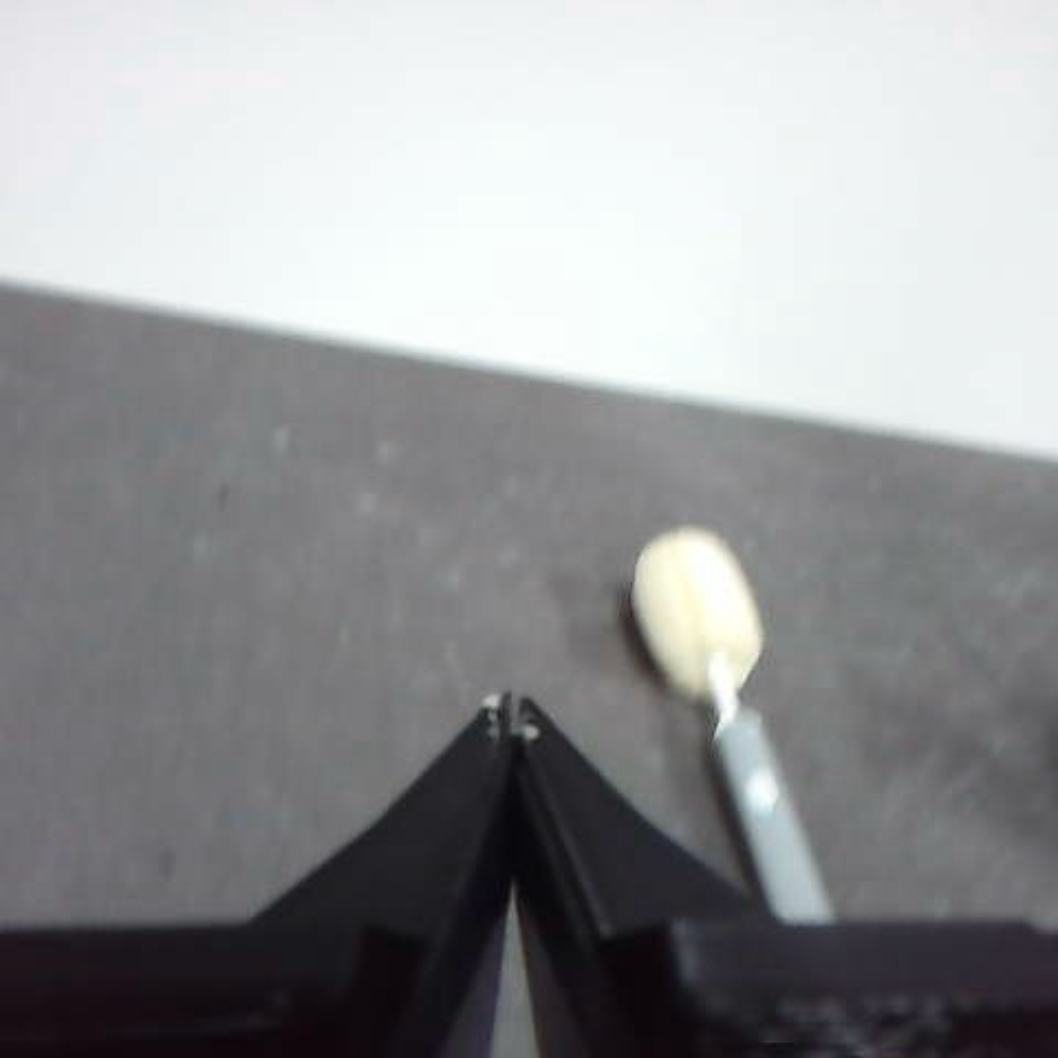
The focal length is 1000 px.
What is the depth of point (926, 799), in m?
0.444
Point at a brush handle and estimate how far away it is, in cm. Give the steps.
Location: (785, 865)
Edge pixels: (743, 828), (795, 810)
Size in the image = sqrt((795 - 743)^2 + (828 - 810)^2) = 55 px
Actual size ≈ 2.1 cm
Depth = focal length * actual size / size in the image = 1000 * 2.1 / 55 = 38.2 cm
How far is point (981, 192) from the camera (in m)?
0.802
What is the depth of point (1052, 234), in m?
0.832
